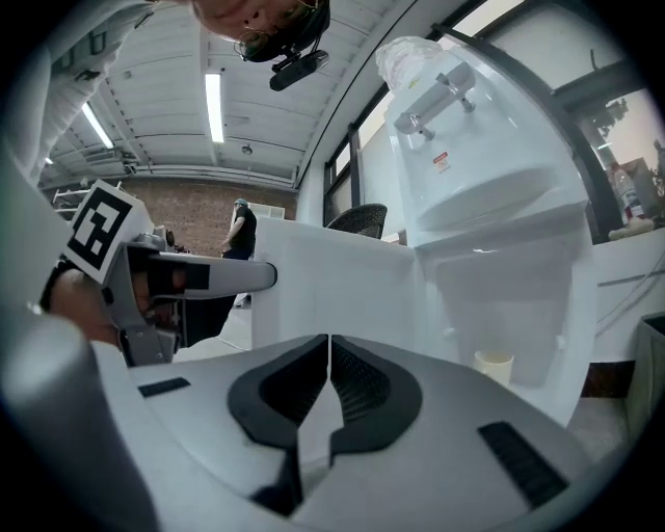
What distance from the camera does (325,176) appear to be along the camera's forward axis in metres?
2.616

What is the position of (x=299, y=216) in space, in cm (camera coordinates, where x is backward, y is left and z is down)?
(-299.9, 63.0, -86.6)

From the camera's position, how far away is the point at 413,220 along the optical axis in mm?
276

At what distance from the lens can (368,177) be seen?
156.6 cm

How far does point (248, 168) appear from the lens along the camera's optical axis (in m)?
2.947

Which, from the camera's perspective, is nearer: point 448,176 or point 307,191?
point 448,176

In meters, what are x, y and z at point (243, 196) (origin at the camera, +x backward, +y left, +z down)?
(-2.988, 1.895, -1.370)

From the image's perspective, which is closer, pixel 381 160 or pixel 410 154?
pixel 410 154

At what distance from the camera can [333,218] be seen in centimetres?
238.9

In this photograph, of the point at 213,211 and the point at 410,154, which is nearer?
the point at 410,154

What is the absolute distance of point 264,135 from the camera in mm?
2197

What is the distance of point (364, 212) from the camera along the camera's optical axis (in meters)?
0.483

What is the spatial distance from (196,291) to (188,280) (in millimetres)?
10

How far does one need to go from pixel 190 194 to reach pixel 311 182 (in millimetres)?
2620

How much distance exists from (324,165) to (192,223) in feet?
9.314

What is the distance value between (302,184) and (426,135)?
3263 mm

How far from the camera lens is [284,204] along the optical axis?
131.95 inches

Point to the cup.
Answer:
(495,366)
